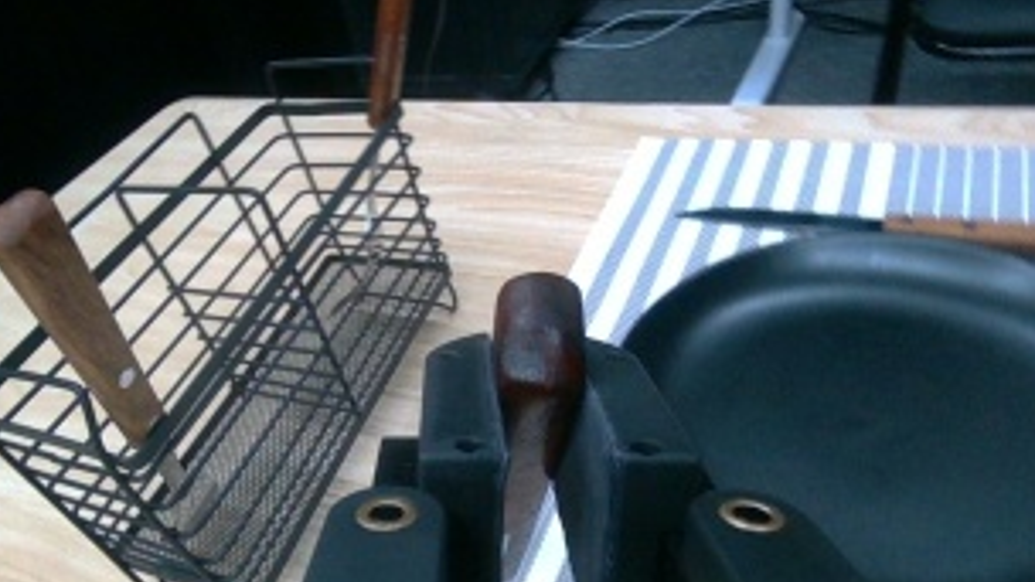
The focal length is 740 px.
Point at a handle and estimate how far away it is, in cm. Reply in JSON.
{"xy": [25, 236], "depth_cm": 15.6}
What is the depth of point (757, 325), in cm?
34.8
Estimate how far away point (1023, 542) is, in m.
0.254
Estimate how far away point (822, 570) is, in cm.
6.3
